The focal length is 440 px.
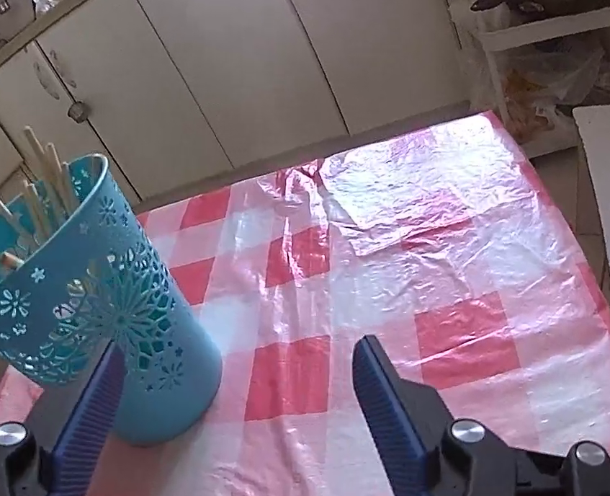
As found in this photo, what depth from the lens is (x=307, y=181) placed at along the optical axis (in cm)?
43.0

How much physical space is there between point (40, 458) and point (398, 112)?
1.213m

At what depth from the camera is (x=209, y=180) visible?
1.383 metres

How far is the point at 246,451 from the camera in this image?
0.779ft

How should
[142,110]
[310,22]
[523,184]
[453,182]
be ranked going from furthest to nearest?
[142,110]
[310,22]
[453,182]
[523,184]

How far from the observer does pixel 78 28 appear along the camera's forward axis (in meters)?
1.031

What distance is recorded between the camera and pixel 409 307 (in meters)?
0.275

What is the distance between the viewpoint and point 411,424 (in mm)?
85

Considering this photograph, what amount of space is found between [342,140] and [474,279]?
3.372 ft

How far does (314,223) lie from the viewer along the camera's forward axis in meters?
0.376

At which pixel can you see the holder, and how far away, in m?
(101, 302), 0.196 m

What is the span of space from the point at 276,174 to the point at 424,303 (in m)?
0.243

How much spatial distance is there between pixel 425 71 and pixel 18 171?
1.376 metres

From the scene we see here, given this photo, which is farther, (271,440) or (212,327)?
(212,327)

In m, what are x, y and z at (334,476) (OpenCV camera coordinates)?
(0.019, 0.117, 0.208)

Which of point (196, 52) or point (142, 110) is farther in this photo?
point (142, 110)

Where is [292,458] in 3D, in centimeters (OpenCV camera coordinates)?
(-0.4, 11.6, 22.5)

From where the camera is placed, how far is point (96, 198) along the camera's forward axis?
19.0 centimetres
